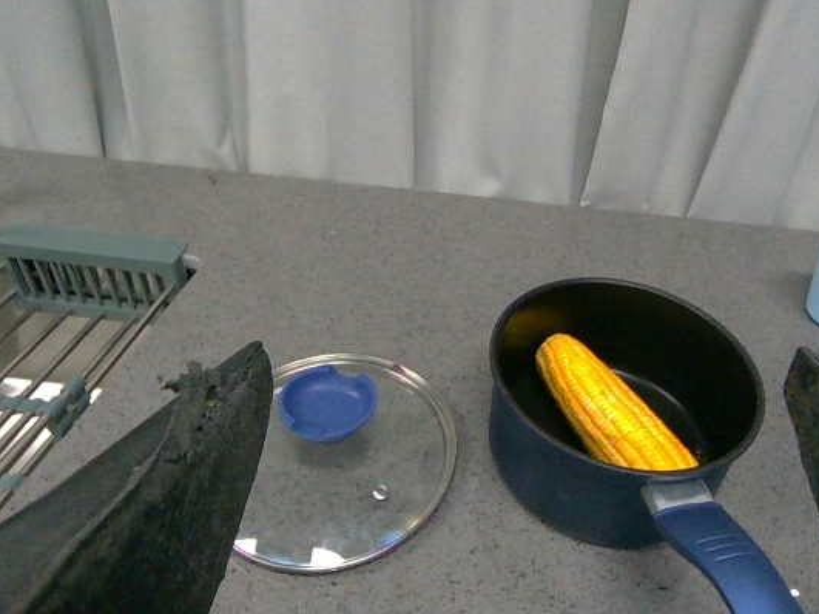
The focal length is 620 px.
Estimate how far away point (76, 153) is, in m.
0.767
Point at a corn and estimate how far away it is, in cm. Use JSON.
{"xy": [619, 429], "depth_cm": 37.0}
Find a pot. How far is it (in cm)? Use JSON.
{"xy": [680, 360], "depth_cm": 44.8}
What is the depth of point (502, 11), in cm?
61.4
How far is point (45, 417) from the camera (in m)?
0.461
